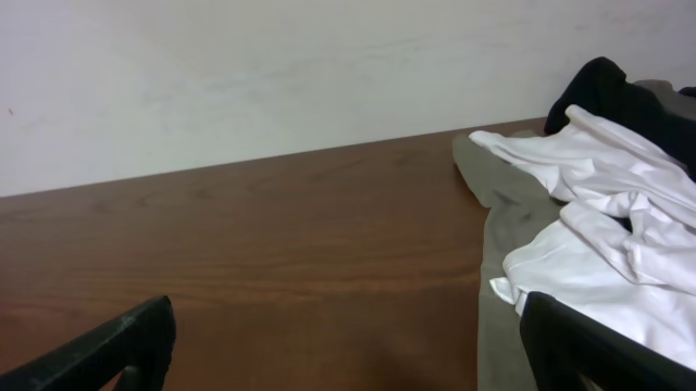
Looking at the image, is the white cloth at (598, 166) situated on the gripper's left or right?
right

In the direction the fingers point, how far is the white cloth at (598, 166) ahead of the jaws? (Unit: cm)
Something like 26.3 centimetres.

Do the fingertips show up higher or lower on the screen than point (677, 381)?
In the camera image, the fingertips appear higher than point (677, 381).

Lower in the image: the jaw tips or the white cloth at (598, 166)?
The jaw tips are lower in the image.

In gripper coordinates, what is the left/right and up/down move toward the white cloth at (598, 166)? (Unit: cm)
It's 25.5 centimetres right and 5.0 centimetres down.

